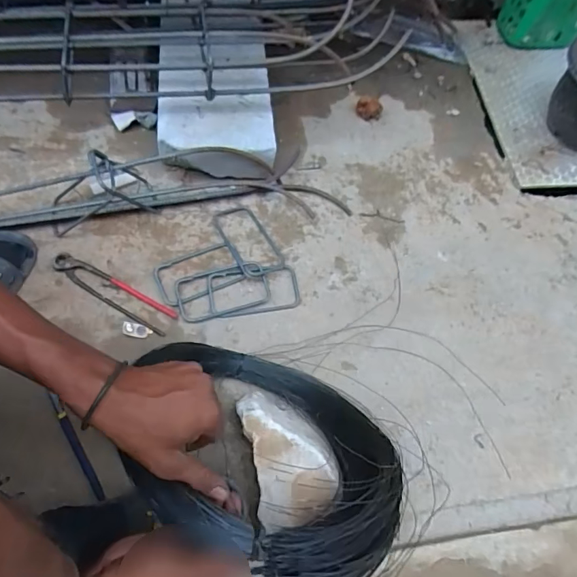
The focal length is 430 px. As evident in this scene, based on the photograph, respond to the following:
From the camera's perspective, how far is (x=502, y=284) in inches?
30.69

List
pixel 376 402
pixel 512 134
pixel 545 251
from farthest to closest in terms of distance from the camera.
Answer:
pixel 512 134
pixel 545 251
pixel 376 402

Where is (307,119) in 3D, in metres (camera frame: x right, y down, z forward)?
(0.034, -0.335, 0.875)

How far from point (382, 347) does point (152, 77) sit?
2.177ft

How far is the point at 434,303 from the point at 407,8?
60.0 centimetres

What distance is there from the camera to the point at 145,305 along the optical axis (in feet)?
2.138

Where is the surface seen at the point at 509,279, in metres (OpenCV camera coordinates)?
(0.367, -0.014, 0.785)

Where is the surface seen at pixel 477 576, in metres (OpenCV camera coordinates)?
(0.235, 0.365, 0.579)

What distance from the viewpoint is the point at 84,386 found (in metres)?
0.310

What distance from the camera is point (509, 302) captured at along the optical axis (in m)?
0.766

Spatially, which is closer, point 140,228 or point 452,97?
point 140,228

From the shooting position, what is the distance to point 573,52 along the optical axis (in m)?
0.842

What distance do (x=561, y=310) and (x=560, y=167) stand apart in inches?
12.00

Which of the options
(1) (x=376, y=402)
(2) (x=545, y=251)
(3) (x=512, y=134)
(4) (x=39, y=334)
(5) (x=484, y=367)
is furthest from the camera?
(3) (x=512, y=134)

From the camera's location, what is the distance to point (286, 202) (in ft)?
2.561

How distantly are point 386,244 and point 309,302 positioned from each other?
7.12 inches

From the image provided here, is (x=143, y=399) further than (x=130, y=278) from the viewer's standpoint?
No

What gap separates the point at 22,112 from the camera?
0.758 m

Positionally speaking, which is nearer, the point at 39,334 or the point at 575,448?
the point at 39,334

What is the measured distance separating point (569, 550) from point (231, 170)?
2.410 ft

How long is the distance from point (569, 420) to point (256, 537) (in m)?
0.549

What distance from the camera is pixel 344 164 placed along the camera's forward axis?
2.766 ft

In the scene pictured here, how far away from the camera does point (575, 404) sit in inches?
27.79
